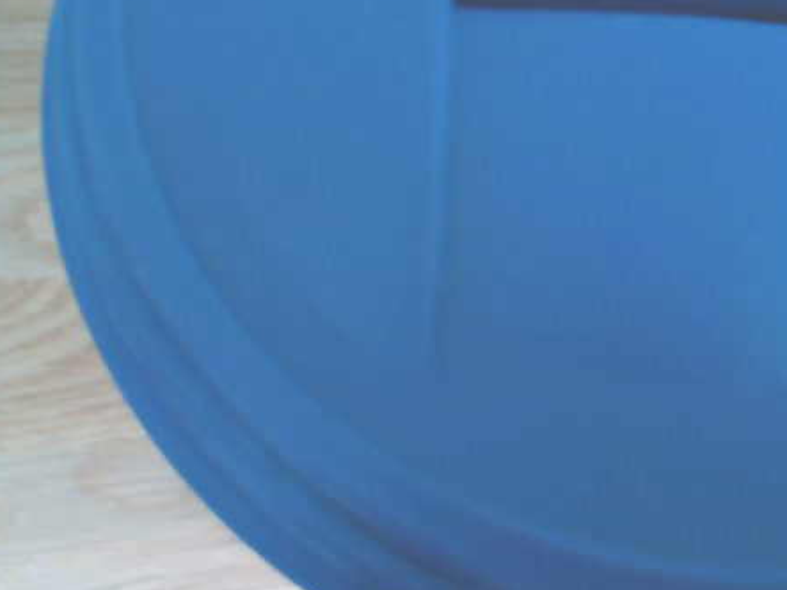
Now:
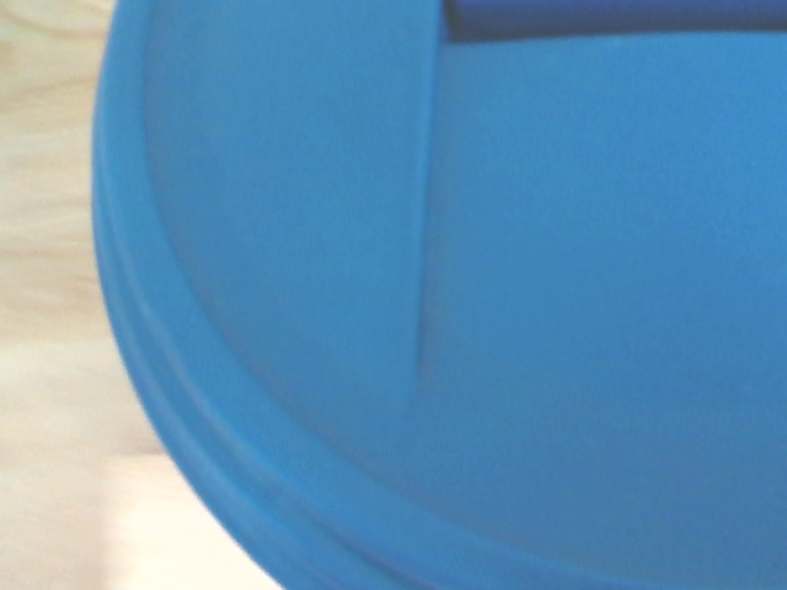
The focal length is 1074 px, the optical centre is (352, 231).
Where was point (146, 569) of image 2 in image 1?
out of view
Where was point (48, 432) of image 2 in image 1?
out of view
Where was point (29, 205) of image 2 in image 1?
[203, 579]
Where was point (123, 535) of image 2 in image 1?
out of view
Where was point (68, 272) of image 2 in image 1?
out of view
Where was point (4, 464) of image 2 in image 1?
out of view
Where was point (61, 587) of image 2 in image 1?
out of view
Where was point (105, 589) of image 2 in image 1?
out of view
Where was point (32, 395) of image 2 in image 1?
out of view
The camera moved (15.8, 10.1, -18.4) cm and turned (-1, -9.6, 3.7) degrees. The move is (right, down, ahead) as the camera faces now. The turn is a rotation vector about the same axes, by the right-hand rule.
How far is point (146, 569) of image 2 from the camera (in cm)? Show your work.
Same point in image 1: out of view, so can't triangulate
Depth ≈ 41.0 cm
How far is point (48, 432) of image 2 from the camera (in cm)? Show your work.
Same point in image 1: out of view, so can't triangulate
Depth ≈ 43.6 cm
